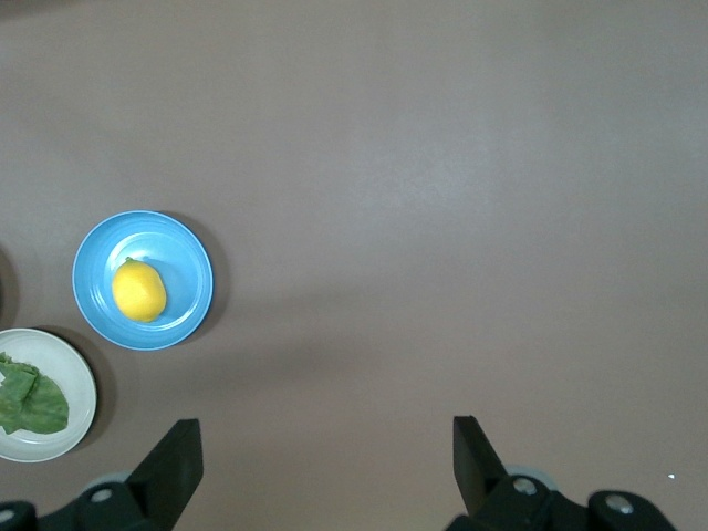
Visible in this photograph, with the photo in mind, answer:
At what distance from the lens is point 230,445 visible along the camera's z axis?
0.643m

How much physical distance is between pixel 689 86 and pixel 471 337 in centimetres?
46.8

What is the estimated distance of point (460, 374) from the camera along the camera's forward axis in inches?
24.91

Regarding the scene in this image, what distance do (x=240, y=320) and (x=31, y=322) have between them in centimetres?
31.2

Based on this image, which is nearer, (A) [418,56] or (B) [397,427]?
(A) [418,56]

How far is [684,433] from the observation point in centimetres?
64.1

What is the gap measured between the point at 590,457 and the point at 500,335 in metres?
0.238

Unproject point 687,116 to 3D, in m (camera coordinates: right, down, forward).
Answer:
(0.470, -0.214, 0.601)

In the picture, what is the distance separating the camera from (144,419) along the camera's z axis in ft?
2.100

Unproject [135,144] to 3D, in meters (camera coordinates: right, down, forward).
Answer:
(-0.315, -0.176, 0.606)

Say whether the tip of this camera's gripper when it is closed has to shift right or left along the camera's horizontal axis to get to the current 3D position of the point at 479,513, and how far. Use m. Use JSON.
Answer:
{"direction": "right", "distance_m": 0.037}

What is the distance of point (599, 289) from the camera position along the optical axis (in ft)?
2.041

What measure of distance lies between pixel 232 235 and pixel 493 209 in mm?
377

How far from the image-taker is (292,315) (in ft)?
2.054

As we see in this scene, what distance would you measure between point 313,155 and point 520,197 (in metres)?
0.301

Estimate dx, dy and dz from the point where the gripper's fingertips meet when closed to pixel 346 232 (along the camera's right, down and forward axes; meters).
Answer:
(-0.003, -0.109, 0.452)

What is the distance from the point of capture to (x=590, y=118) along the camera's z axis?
602 mm

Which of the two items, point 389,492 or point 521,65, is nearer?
point 521,65

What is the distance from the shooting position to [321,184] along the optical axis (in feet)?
2.003

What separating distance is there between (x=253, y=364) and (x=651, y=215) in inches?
24.33

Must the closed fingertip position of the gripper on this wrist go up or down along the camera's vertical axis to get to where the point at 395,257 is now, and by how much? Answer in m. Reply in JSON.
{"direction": "up", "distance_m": 0.074}

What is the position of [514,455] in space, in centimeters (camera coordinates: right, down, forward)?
(24.0, 28.5, 64.4)

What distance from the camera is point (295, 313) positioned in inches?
24.63

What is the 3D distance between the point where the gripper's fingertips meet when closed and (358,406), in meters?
0.496
